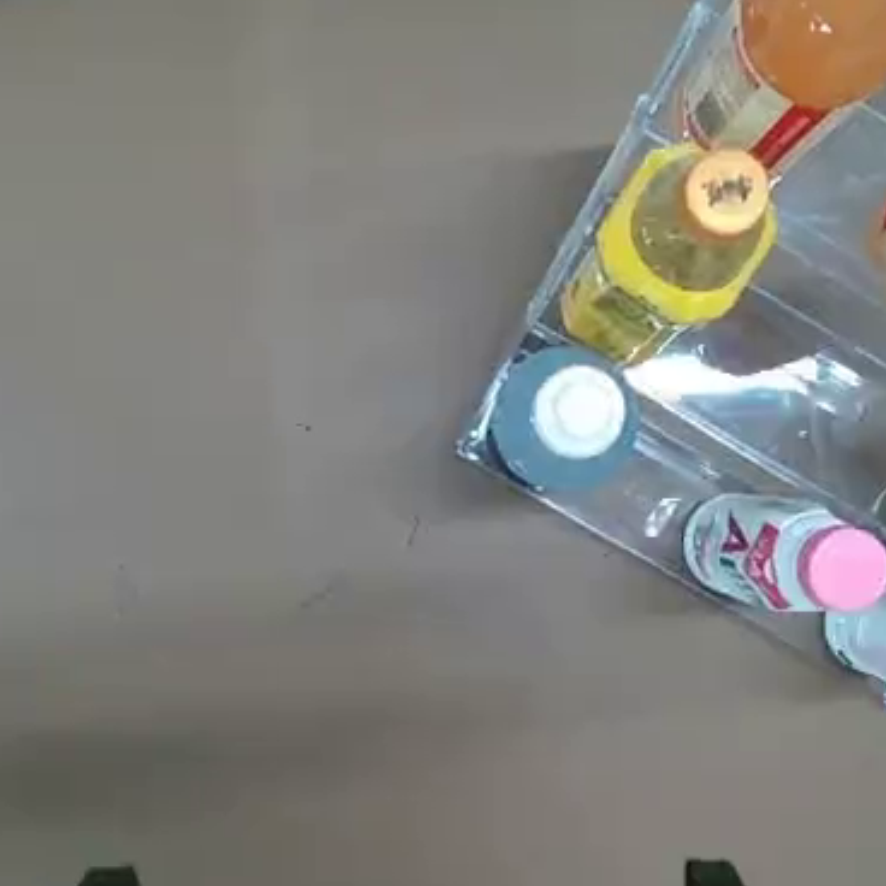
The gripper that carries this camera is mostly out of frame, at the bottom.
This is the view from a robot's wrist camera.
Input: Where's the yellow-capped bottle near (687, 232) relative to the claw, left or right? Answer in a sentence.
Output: The yellow-capped bottle near (687, 232) is positioned to the gripper's right.
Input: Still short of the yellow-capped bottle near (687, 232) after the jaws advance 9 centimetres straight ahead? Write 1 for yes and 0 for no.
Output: 1
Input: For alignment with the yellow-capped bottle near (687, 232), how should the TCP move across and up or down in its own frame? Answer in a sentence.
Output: Aligning the claw with the yellow-capped bottle near (687, 232) in the end effector's frame takes 8.2 centimetres right and 14.1 centimetres up.
